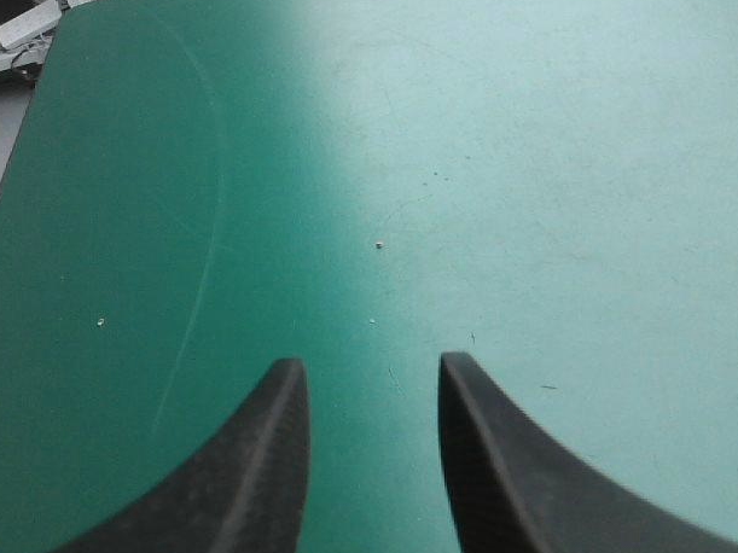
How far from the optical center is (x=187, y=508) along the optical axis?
0.231 feet

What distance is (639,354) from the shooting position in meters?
0.328

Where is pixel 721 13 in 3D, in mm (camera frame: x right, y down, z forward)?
(288, -215, 484)

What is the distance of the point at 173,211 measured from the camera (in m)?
0.439

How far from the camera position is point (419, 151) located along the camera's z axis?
44.2 centimetres

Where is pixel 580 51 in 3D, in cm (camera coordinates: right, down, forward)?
(17.2, -18.4, 48.3)

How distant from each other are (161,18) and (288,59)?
174 mm

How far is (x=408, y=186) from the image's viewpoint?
16.64 inches

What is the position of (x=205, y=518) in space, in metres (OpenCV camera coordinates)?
(-0.018, 0.027, 0.068)

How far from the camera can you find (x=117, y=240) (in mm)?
430

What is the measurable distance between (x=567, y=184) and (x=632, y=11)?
211mm

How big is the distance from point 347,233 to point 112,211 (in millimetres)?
184

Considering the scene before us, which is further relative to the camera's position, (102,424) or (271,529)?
(102,424)

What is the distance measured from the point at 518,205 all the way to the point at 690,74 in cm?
18.3

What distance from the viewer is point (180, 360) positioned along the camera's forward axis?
36.5 cm

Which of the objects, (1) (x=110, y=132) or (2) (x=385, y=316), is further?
(1) (x=110, y=132)

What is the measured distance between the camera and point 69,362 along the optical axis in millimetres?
375

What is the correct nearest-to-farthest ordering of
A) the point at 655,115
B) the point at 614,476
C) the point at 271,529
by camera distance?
the point at 271,529 < the point at 614,476 < the point at 655,115

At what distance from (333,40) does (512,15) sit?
162mm

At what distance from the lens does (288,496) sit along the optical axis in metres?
0.099

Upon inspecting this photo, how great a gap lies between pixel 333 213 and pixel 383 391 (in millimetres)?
139

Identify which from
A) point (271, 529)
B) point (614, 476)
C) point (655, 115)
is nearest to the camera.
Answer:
point (271, 529)

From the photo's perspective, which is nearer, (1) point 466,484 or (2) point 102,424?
(1) point 466,484
